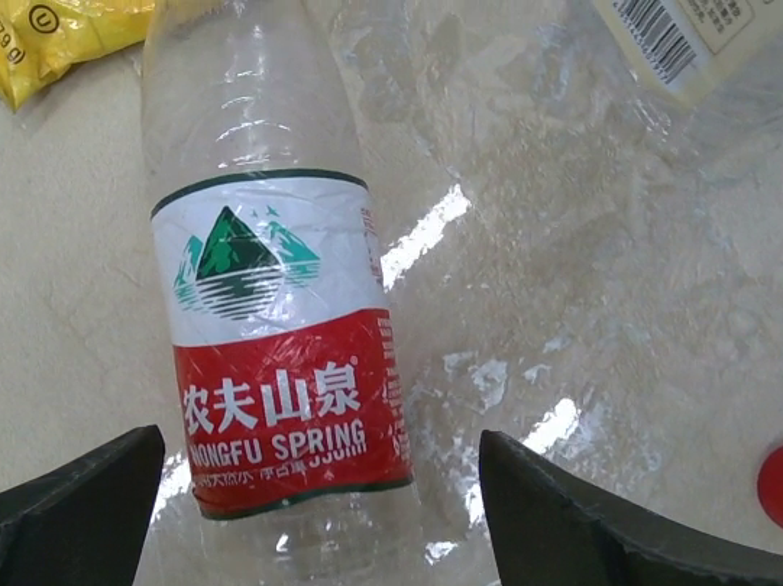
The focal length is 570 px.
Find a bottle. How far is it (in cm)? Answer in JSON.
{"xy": [287, 372], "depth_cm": 13.5}
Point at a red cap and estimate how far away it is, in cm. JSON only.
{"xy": [782, 470], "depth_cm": 19.0}
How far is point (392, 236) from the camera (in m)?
0.199
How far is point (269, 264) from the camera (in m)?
0.136
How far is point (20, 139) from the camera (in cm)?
20.1
